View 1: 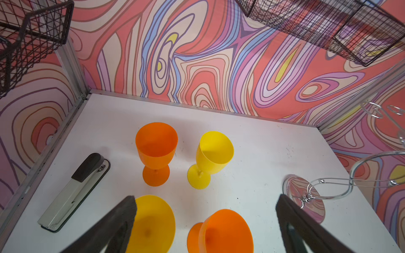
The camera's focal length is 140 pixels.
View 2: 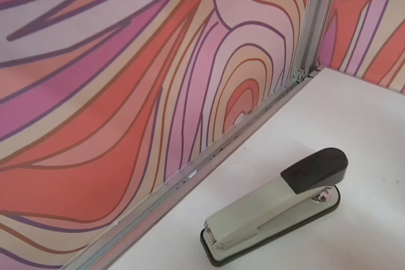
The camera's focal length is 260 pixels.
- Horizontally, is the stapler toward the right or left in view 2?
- right
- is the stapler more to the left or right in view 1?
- left
